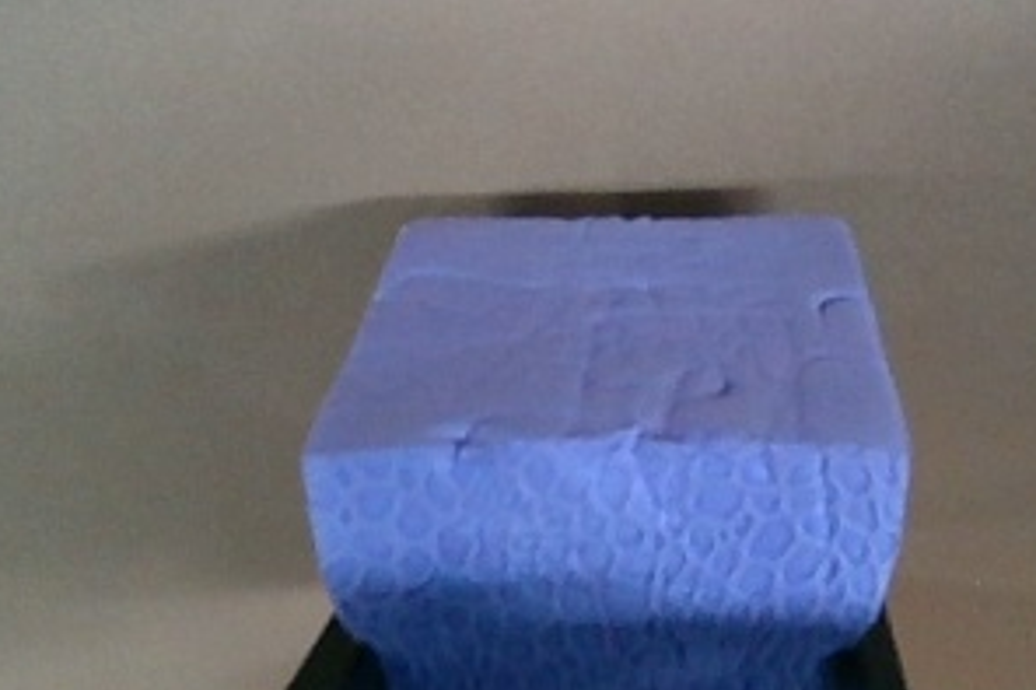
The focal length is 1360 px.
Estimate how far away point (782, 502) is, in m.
0.129
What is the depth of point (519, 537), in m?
0.130
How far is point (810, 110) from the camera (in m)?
0.198
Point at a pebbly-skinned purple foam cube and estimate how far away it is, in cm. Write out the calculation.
Pixel: (607, 460)
Edge pixels: (324, 571), (891, 566)
Size in pixels = √((891 − 324)² + (571 − 566)²) = 567 px
Real size ≈ 5.5 cm
Distance from the camera = focal length × real size ÷ size in pixels = 1360 × 5.5 ÷ 567 = 13.2 cm
